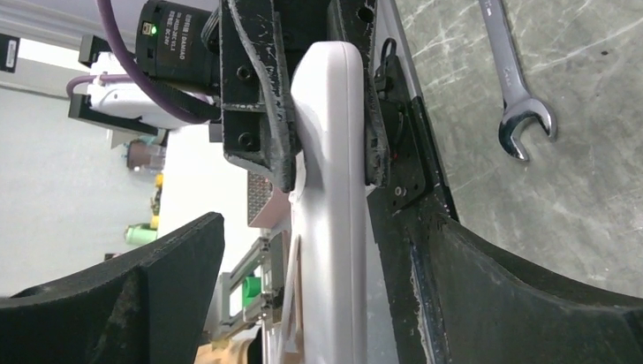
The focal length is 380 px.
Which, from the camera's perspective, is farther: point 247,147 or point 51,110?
point 51,110

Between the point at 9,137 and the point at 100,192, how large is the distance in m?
0.707

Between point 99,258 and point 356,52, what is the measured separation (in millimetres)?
3046

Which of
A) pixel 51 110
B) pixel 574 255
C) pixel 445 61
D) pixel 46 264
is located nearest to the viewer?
pixel 574 255

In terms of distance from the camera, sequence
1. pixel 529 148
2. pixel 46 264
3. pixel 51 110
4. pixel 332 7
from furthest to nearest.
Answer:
pixel 51 110 → pixel 46 264 → pixel 529 148 → pixel 332 7

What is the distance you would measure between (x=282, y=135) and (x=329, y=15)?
0.090m

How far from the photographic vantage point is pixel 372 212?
48.4cm

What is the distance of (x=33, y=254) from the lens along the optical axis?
2.563 m

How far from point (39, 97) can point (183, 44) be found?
3415mm

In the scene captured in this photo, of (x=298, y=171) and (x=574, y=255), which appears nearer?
(x=298, y=171)

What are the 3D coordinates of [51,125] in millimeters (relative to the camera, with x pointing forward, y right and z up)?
(2894, -1993, 424)

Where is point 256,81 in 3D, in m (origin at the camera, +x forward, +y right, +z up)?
(0.173, -0.029, 0.045)

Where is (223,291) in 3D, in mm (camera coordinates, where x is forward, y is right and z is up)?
(1017, -255, -285)

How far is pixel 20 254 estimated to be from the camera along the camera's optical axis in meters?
2.539

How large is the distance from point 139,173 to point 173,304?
318.1cm

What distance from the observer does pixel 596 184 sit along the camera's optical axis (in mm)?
248

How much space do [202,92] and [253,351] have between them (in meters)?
0.988

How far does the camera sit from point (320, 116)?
0.115 metres

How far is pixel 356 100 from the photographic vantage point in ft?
0.374

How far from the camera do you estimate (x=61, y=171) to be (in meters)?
2.800

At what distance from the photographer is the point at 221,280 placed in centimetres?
102.8

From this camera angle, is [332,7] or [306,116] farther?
[332,7]

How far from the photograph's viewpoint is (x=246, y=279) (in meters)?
0.901
